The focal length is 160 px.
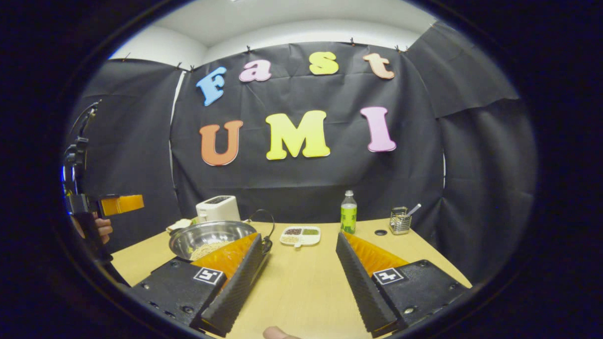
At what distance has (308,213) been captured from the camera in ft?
2.800

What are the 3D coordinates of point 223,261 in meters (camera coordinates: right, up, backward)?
(-0.053, -0.071, -0.082)

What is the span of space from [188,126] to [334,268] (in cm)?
122.2

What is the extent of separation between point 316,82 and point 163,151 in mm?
1112

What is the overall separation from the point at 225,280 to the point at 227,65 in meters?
1.423

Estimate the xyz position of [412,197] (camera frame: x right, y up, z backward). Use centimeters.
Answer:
(66.7, -18.6, -77.6)

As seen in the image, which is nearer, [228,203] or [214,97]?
[228,203]

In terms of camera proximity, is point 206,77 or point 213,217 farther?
point 206,77

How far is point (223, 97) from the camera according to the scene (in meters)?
0.883

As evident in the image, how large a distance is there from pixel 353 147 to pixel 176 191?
1196 mm

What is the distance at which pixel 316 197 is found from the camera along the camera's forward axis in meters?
0.847

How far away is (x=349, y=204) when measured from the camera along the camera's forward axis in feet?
1.818

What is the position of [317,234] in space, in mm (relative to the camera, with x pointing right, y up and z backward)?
(65, -293, -589)

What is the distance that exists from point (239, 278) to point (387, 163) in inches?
35.72

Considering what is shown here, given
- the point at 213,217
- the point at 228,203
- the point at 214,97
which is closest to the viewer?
the point at 213,217

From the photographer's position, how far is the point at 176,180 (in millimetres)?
853

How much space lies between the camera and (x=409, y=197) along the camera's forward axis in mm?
780

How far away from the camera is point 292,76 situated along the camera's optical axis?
889 mm

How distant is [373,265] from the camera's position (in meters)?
0.078

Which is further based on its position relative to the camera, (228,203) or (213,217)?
(228,203)

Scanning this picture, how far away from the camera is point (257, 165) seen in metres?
0.875

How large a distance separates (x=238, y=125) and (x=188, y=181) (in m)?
0.551

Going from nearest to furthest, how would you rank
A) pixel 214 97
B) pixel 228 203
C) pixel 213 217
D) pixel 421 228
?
pixel 213 217, pixel 228 203, pixel 421 228, pixel 214 97
